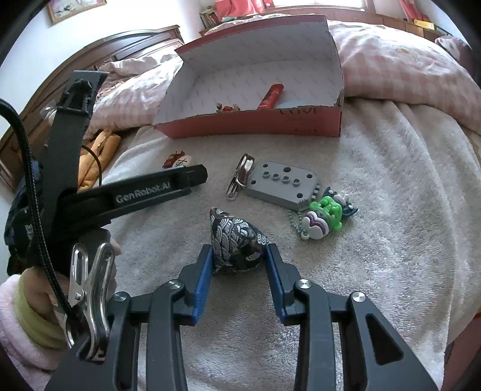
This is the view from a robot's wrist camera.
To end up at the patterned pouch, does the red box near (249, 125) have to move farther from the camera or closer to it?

closer

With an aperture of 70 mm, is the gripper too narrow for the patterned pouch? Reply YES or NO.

NO

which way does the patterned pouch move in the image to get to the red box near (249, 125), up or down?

up

